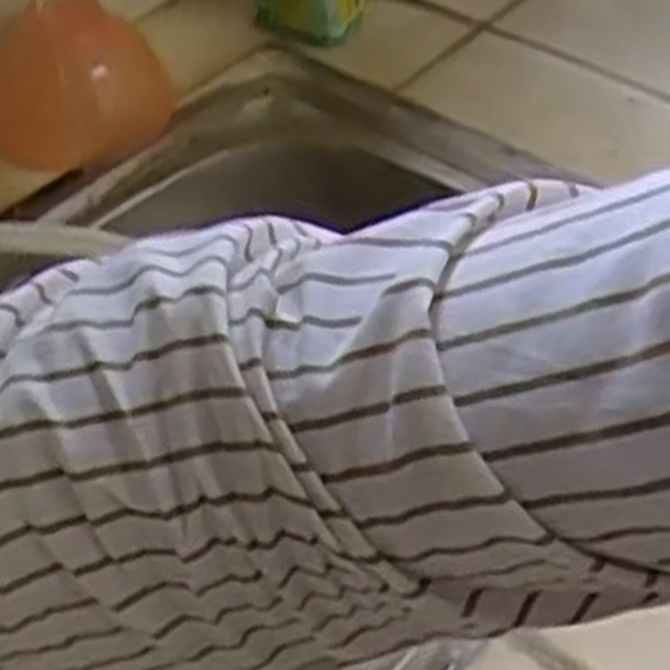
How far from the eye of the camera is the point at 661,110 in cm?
82.2

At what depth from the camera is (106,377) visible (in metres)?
0.268

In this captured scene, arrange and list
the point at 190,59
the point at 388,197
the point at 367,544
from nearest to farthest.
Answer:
the point at 367,544, the point at 388,197, the point at 190,59

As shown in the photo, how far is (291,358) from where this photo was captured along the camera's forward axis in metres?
0.259

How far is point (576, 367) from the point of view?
0.224 metres

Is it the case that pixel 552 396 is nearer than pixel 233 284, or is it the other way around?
pixel 552 396

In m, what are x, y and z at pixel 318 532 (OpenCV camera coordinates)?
(-0.004, 0.042, 0.258)

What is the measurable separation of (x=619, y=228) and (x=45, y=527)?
0.458 ft

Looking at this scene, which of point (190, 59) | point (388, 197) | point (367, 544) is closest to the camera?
point (367, 544)

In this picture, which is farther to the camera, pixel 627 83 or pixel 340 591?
pixel 627 83

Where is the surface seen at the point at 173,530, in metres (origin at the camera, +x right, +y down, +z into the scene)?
(-0.036, 0.043, 0.268)

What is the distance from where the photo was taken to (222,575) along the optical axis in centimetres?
27.6

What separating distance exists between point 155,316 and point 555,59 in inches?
25.49

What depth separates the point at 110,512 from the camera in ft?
0.879

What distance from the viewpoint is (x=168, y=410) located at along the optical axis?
10.45 inches

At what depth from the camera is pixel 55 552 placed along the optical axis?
271 mm

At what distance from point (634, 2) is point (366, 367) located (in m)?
0.715

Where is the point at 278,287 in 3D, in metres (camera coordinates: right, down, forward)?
(-0.013, -0.010, 0.268)

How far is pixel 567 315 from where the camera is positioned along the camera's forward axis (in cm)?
22.8

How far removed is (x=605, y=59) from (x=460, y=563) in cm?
63.0

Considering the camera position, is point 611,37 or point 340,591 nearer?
point 340,591

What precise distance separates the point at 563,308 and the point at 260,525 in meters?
0.084

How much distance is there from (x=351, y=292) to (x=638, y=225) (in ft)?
0.208
